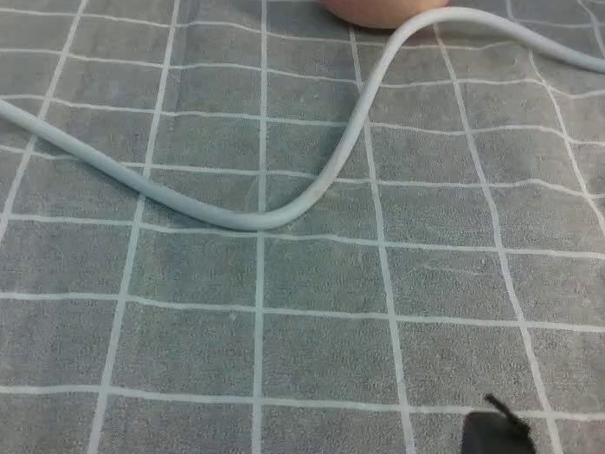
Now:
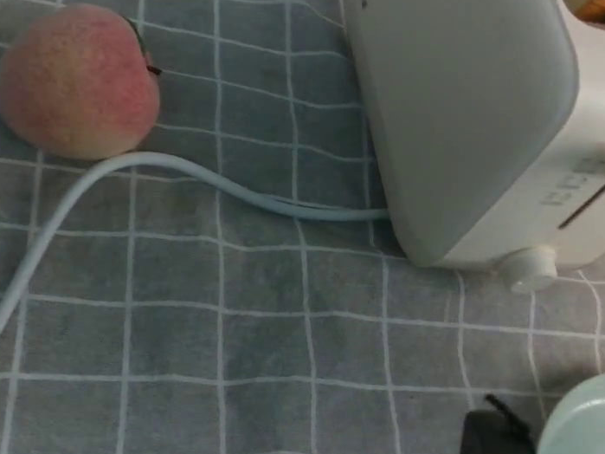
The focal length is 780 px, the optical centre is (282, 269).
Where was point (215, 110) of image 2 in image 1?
[506, 4]
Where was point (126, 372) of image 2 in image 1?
[484, 181]
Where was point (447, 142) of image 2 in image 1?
out of view
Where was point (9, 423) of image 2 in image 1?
[380, 214]
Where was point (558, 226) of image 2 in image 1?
out of view
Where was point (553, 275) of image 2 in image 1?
out of view
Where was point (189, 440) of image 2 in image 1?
[573, 238]
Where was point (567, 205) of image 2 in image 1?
out of view
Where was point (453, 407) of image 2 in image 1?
out of view
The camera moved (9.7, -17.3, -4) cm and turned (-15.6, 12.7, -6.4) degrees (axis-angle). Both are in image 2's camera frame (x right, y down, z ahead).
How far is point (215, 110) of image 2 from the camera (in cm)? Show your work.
Match in image 1: (506, 4)
Lens distortion: small
Without the rotation = (506, 4) rotated by (15.6, -12.7, 6.4) degrees = (387, -224)
Disparity in y = -224 - 110 = -334 px
Pixels from centre = -224 - 269 = -493 px
Depth = (focal length * move down - pixels from centre * move ahead) / disparity = (780 * (-17.3) - (-493) * (-4)) / (-334) = (-13494 - 1972) / (-334) = -15466 / (-334) = 46.3 cm
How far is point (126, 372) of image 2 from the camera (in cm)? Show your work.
Match in image 1: (484, 181)
Lens distortion: small
Without the rotation = (484, 181) rotated by (15.6, -12.7, 6.4) degrees = (334, -25)
Disparity in y = -25 - 372 = -397 px
Pixels from centre = -25 - 269 = -294 px
Depth = (focal length * move down - pixels from centre * move ahead) / disparity = (780 * (-17.3) - (-294) * (-4)) / (-397) = (-13494 - 1176) / (-397) = -14670 / (-397) = 37.0 cm
